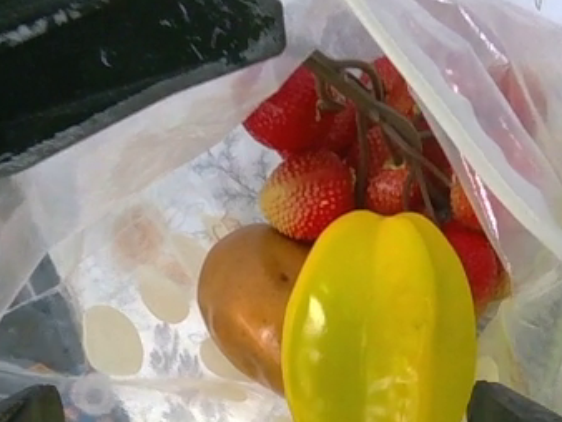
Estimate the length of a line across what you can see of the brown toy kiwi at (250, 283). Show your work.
True span ~ 5.7 cm
Edges: (235, 365), (261, 225)
Span in pixels = sqrt((261 - 235)**2 + (365 - 225)**2) = 142 px
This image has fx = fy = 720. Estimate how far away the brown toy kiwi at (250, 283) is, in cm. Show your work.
Depth = focal length * true span / span in pixels = 720 * 5.7 / 142 = 28.9 cm
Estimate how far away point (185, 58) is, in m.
0.152
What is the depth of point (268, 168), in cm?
38.7
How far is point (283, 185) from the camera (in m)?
0.277
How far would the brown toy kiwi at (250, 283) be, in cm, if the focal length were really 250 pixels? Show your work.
Depth = focal length * true span / span in pixels = 250 * 5.7 / 142 = 10.0 cm
